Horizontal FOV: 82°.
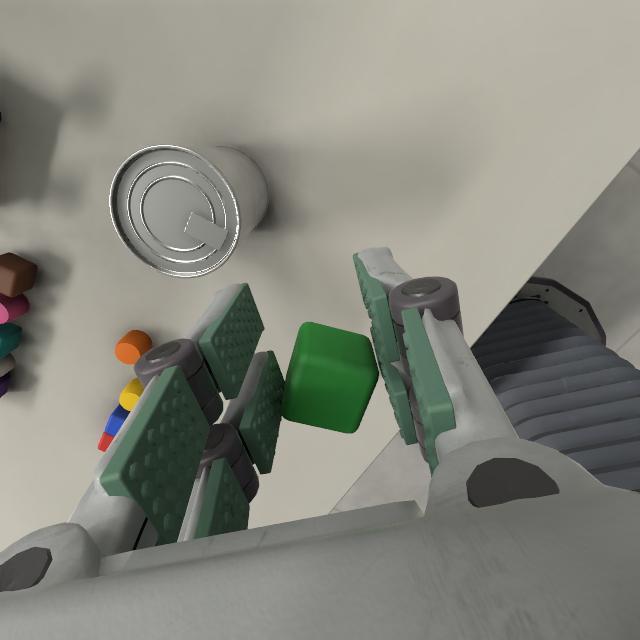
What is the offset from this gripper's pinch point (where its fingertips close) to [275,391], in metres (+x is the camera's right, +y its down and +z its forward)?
(-0.016, 0.017, 0.011)

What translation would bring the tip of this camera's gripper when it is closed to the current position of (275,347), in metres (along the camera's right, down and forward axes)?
(-0.048, 0.020, 0.275)

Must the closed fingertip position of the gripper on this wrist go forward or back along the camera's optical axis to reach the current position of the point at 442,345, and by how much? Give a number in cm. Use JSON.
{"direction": "back", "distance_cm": 6.5}

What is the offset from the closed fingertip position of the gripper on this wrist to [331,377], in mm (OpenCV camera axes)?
(5, 9, -5)

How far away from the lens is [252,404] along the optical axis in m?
0.117

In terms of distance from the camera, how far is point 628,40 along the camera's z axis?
11.25 inches

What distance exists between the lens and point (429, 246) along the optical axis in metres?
0.355

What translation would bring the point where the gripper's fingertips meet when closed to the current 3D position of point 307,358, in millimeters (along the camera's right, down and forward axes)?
(-3, 3, -7)

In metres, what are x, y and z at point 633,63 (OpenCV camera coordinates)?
(0.250, -0.205, 0.292)

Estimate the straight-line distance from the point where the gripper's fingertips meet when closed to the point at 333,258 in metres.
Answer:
0.243

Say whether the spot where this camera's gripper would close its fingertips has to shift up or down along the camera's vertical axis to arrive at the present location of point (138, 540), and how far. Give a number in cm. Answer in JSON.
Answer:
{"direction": "down", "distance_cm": 2.4}

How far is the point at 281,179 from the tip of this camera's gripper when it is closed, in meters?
0.246

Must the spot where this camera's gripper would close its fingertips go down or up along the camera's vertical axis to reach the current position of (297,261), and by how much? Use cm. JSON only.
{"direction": "up", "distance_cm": 6.8}

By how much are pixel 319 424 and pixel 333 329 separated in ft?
0.119

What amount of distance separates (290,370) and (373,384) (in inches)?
1.19

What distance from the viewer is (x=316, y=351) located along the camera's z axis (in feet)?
0.408

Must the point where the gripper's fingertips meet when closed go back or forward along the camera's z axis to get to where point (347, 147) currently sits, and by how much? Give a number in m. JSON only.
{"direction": "forward", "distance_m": 0.190}

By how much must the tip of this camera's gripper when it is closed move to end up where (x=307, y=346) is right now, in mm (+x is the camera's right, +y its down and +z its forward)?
(-3, -1, -3)

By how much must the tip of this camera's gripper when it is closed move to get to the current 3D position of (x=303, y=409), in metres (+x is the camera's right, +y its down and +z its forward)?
(-0.005, 0.021, 0.000)

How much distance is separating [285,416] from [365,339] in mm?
42
